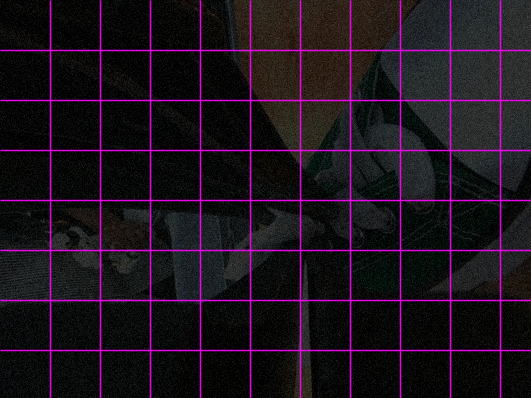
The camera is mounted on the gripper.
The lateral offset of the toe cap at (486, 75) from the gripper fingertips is 5.0 centimeters to the right.
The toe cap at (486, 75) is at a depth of 9.5 centimeters.
